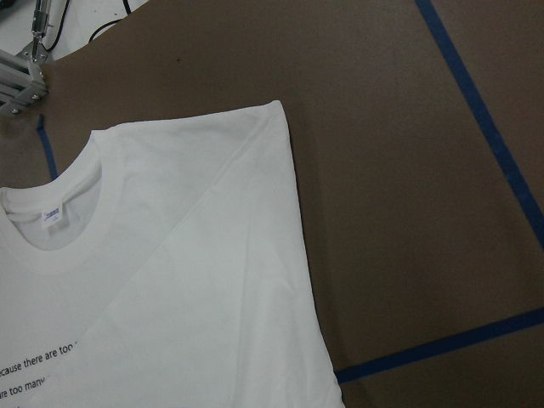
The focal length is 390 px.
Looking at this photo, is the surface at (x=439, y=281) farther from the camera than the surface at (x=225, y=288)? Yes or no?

No.

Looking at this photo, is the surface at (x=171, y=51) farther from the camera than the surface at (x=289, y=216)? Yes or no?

Yes.

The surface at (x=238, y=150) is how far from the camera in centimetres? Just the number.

35.6

